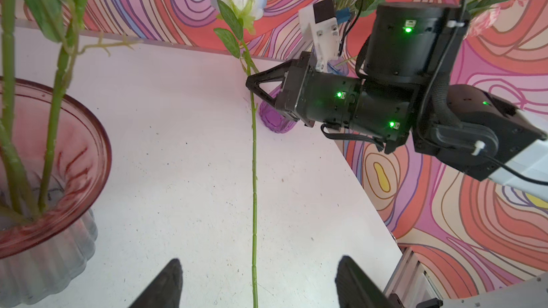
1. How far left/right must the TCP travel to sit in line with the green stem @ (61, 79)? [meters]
0.114 meters left
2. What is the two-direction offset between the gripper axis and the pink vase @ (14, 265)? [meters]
0.173 meters left; 0.056 meters down
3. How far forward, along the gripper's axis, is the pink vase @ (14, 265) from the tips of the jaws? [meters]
0.047 meters
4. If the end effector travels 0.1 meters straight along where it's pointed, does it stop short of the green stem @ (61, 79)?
No
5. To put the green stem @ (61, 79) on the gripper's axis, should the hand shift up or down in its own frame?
Up
